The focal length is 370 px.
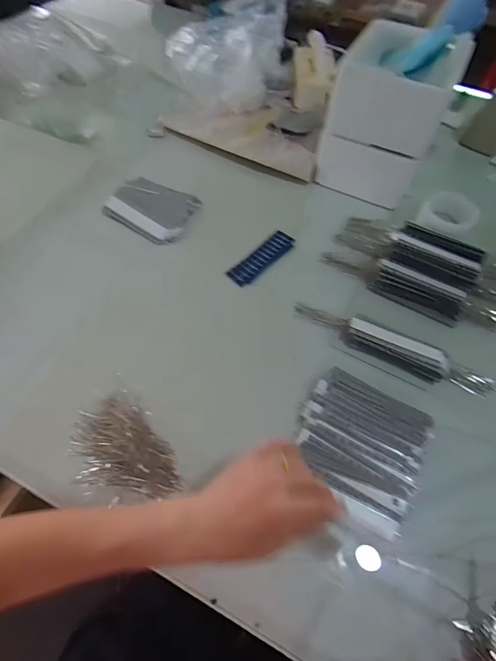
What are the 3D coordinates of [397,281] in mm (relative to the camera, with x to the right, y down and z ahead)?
(226, -74, 553)

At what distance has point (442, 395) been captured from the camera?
0.514m

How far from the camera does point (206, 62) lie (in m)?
0.697

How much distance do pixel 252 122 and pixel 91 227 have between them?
1.422 feet

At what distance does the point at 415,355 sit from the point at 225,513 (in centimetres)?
33.0

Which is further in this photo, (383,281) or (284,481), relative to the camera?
(383,281)

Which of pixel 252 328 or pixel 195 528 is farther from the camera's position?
pixel 252 328

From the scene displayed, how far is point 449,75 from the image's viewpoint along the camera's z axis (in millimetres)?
534

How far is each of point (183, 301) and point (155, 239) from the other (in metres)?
0.113

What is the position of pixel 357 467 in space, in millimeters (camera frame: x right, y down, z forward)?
(129, 161, 431)

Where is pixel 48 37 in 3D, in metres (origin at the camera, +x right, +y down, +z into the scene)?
(-0.443, -0.651, 0.813)

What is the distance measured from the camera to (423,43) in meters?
0.570

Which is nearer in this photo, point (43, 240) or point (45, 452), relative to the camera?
point (45, 452)

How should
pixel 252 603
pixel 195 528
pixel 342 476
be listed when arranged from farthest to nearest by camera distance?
pixel 342 476, pixel 252 603, pixel 195 528

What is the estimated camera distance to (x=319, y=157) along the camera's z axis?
657 millimetres

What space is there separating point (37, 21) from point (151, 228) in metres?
0.634

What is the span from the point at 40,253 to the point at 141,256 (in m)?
0.150

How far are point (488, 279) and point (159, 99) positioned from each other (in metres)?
0.914

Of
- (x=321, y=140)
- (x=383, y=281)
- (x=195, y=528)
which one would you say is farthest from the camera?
(x=321, y=140)

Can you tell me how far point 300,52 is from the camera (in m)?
0.865

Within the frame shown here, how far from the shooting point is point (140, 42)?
1.375 m

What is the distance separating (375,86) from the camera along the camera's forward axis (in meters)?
0.544

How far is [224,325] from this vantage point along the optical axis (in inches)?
23.66
